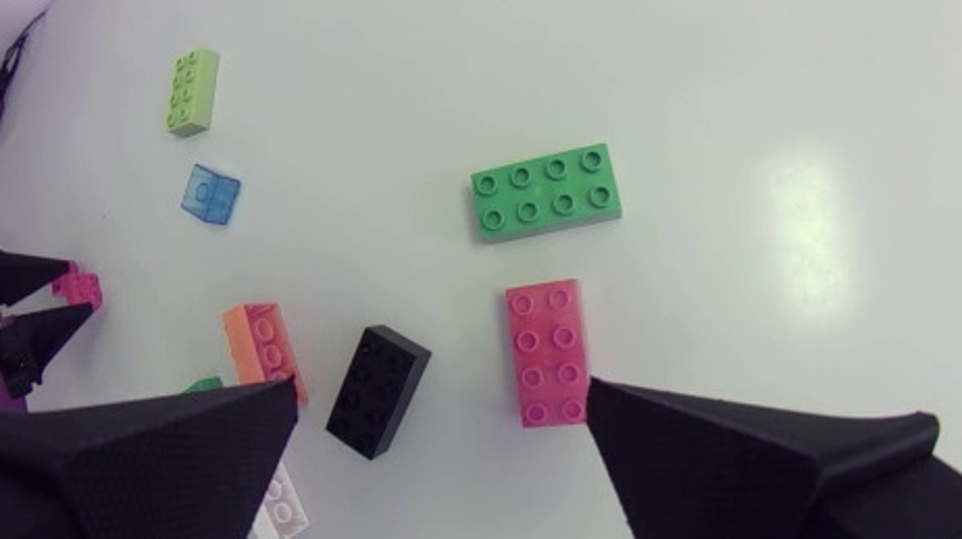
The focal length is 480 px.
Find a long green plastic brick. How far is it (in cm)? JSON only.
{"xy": [544, 190], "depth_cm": 20.0}
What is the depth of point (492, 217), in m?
0.209
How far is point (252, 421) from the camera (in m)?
0.086
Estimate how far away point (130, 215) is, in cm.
34.0
